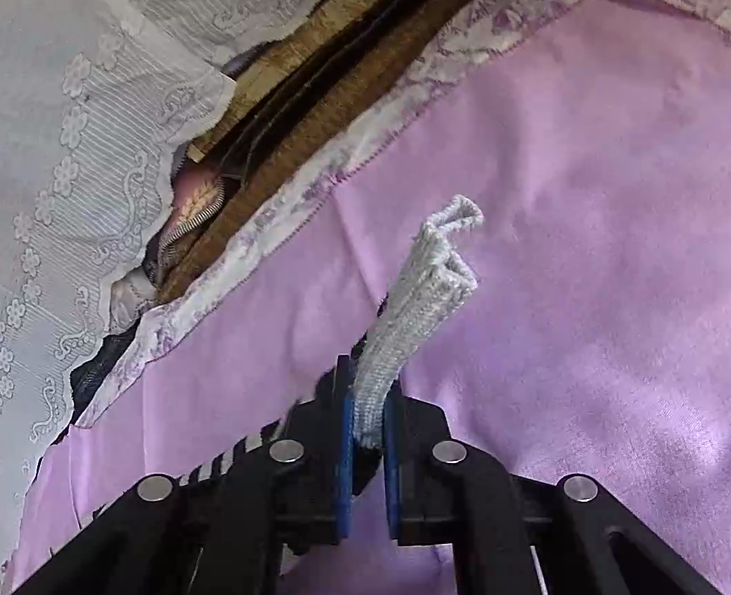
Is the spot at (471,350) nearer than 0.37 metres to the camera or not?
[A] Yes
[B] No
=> [A]
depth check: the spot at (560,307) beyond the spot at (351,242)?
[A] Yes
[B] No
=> [B]
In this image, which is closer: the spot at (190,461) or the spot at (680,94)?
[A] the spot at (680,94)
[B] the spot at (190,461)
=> [A]
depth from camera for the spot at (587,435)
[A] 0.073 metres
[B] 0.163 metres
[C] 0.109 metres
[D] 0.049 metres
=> [C]
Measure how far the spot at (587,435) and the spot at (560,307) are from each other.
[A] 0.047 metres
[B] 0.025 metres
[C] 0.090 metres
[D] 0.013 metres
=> [A]
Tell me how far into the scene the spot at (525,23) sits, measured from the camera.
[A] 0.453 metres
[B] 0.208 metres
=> [B]
